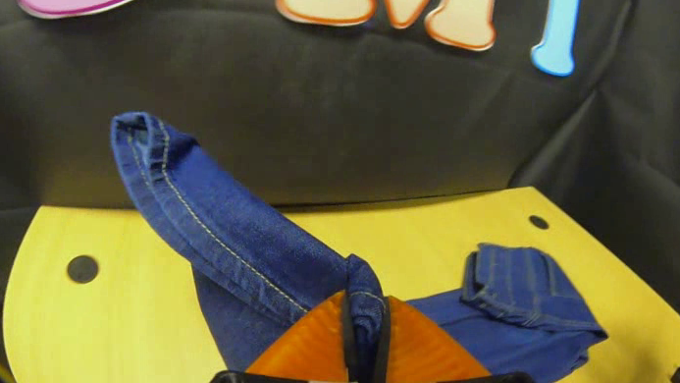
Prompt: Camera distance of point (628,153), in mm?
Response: The depth is 605mm.

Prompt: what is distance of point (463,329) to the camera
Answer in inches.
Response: Close to 13.9in.

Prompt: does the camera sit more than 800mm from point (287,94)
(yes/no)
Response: no

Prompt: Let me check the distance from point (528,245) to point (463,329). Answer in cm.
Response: Around 29.6cm, point to point.

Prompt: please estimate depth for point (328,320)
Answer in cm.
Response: It's about 11.4cm away.

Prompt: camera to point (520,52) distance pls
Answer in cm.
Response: Roughly 43.1cm from the viewpoint.

